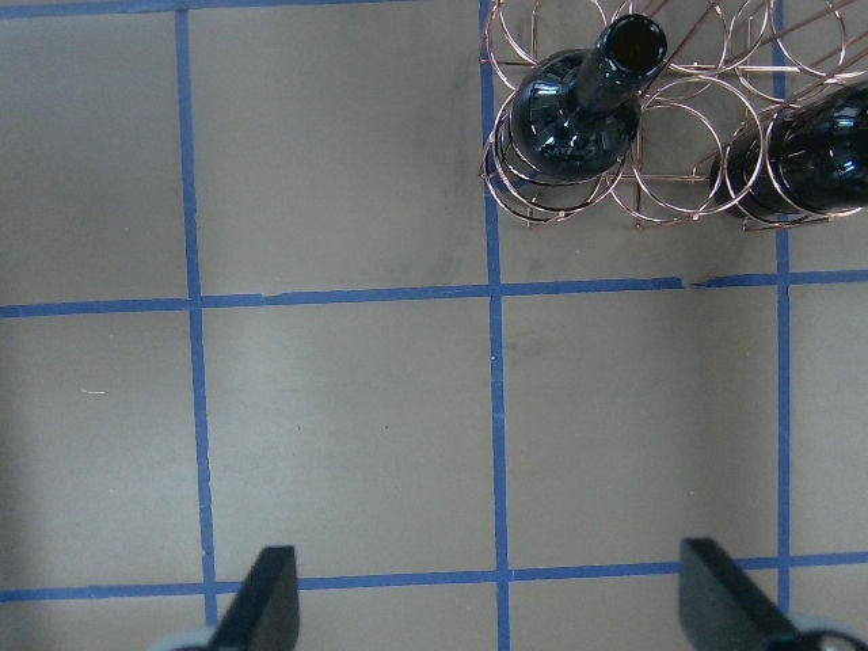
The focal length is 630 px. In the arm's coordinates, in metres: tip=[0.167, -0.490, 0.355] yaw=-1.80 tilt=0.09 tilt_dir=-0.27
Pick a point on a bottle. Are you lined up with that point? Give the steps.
Bottle: at (574, 114)
Going straight down, the gripper lands at: (452, 396)
Offset right in the picture ~ 0.061 m
Offset up in the picture ~ 0.166 m
Picture right, in the arm's axes = (cos(yaw), sin(yaw)) = (cos(-1.80), sin(-1.80)) = (-0.227, -0.974)
Picture up, in the arm's axes = (-sin(yaw), cos(yaw)) = (0.974, -0.227)
Move = offset right * picture right + offset up * picture up = 0.061 * (-0.227, -0.974) + 0.166 * (0.974, -0.227) = (0.148, -0.097) m
New position = tip + move = (0.167, -0.490) + (0.148, -0.097) = (0.315, -0.587) m
Distance to move = sqrt(0.148**2 + (-0.097)**2) = 0.177 m
Lined up (within 0.02 m)? 0.177 >= 0.02, so no
